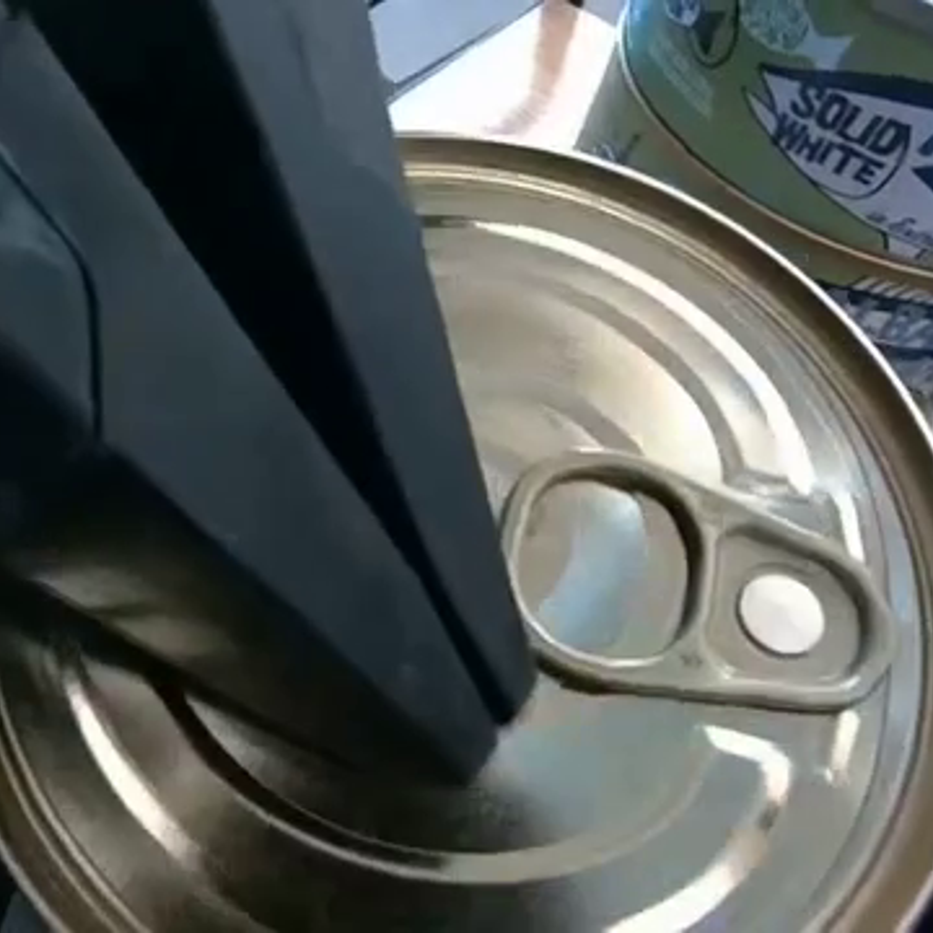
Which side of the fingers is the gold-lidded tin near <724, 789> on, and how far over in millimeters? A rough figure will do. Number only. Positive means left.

-19

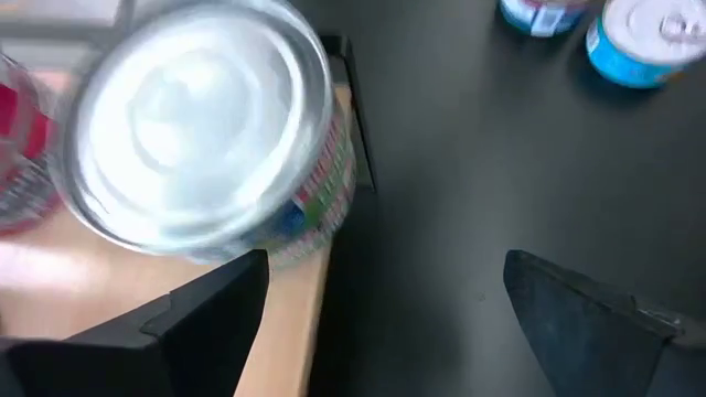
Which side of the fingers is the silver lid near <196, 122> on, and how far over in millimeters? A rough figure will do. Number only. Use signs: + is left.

+56

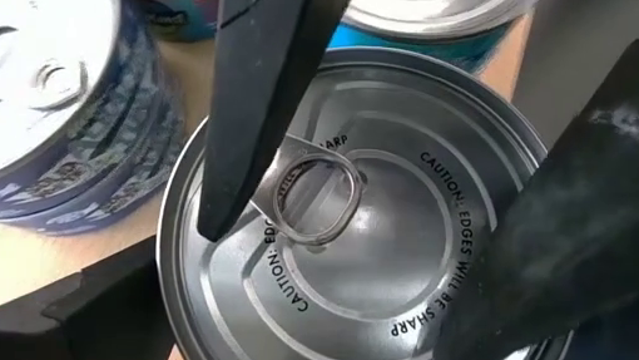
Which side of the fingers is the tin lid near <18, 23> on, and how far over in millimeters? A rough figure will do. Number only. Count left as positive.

+87

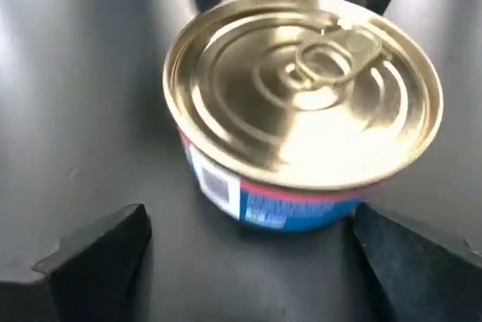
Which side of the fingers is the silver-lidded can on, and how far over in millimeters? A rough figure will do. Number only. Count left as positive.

-13

